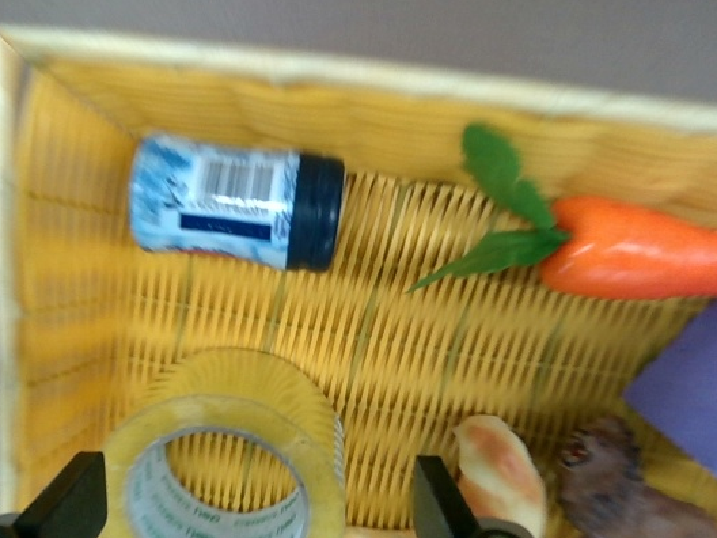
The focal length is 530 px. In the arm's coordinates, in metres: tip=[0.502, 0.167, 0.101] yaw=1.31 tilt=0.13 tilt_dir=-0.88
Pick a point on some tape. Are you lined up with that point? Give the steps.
Tape: pixel (224, 489)
Going straight down, the gripper lands at: (288, 360)
Gap right in the image ≈ -0.036 m
Gap up in the image ≈ -0.078 m
Image right, in the arm's axes = (cos(yaw), sin(yaw)) = (cos(1.31), sin(1.31)) = (0.258, 0.966)
Image up, in the arm's axes = (-sin(yaw), cos(yaw)) = (-0.966, 0.258)
Move = gap right * image right + gap up * image up = -0.036 * (0.258, 0.966) + (-0.078) * (-0.966, 0.258) = (0.066, -0.055) m
Goal = tip + move = (0.502, 0.167) + (0.066, -0.055) = (0.568, 0.112) m
Length of the move = sqrt(0.066^2 + (-0.055)^2) = 0.086 m
Lined up (within 0.02 m)? 0.086 >= 0.02, so no
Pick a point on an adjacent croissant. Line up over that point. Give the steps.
Adjacent croissant: pixel (481, 485)
Going straight down, the gripper lands at: (288, 360)
Gap right in the image ≈ 0.090 m
Gap up in the image ≈ -0.053 m
Image right, in the arm's axes = (cos(yaw), sin(yaw)) = (cos(1.31), sin(1.31)) = (0.258, 0.966)
Image up, in the arm's axes = (-sin(yaw), cos(yaw)) = (-0.966, 0.258)
Move = gap right * image right + gap up * image up = 0.090 * (0.258, 0.966) + (-0.053) * (-0.966, 0.258) = (0.074, 0.073) m
Goal = tip + move = (0.502, 0.167) + (0.074, 0.073) = (0.576, 0.240) m
Length of the move = sqrt(0.074^2 + 0.073^2) = 0.104 m
Lined up before the move (within 0.02 m)? 0.104 >= 0.02, so no
